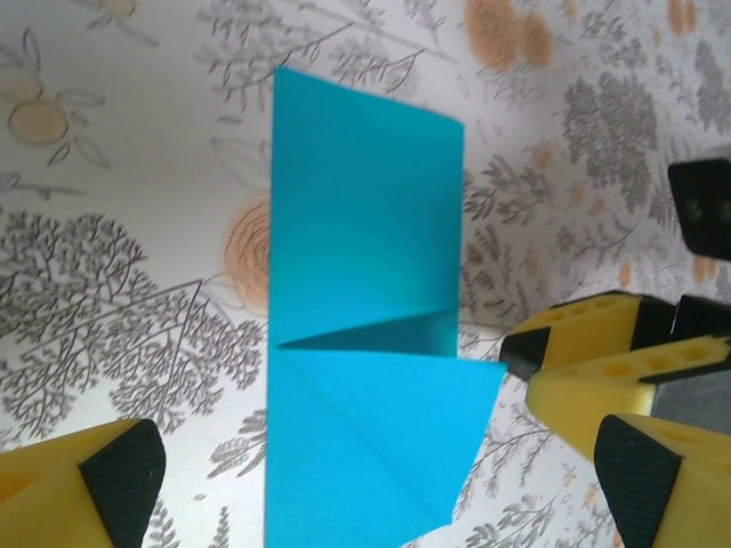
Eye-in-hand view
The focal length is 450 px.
The gripper is lined up with the paper @ (366, 218) once it moves 0.4 centimetres to the left and 1.2 centimetres up.
The approach depth from the fingertips to the paper @ (366, 218) is about 10.6 centimetres.
